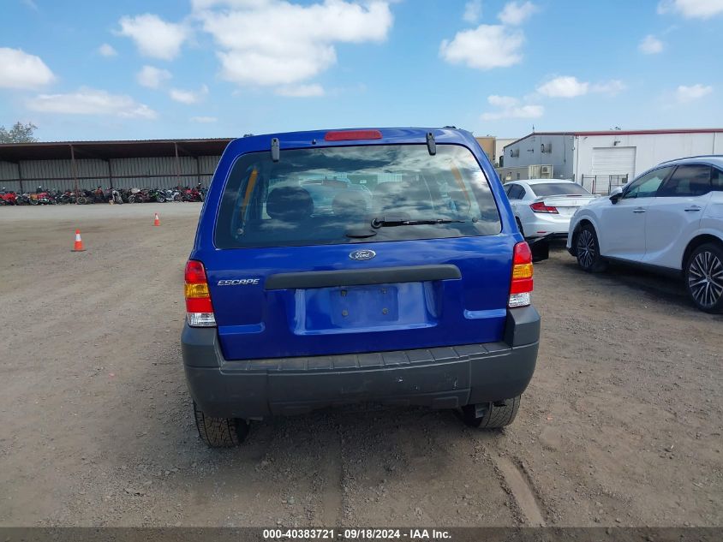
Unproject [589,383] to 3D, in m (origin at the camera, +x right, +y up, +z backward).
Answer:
(1.81, -0.89, -4.09)

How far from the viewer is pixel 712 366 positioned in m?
4.30

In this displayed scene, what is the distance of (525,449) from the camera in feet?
10.4

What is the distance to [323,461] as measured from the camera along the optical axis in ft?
10.2

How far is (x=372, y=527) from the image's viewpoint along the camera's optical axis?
248 centimetres

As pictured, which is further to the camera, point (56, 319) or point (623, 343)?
point (56, 319)

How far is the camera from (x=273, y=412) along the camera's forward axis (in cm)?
263

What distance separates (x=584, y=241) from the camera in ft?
27.3

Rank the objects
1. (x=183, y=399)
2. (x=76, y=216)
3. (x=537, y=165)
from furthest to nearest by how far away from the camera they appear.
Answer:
(x=537, y=165)
(x=76, y=216)
(x=183, y=399)

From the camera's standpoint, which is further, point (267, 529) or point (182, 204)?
point (182, 204)

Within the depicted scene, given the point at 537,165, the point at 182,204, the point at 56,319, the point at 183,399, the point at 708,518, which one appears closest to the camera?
the point at 708,518

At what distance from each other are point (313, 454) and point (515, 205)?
8527mm

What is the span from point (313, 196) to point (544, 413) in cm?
224

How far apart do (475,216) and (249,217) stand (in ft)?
3.97

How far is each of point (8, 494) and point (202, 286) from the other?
1.63m

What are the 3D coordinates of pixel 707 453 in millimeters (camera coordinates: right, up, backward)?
(2030, -1071, -3029)

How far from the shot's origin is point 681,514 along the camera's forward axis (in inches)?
98.4

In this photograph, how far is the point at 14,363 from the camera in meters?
4.94

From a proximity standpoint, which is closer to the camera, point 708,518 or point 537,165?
point 708,518

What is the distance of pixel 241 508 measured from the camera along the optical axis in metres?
2.66

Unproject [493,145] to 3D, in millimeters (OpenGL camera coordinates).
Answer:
(13717, 12964, -53416)

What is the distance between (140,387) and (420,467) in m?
2.54

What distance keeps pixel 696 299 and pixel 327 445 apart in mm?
4887
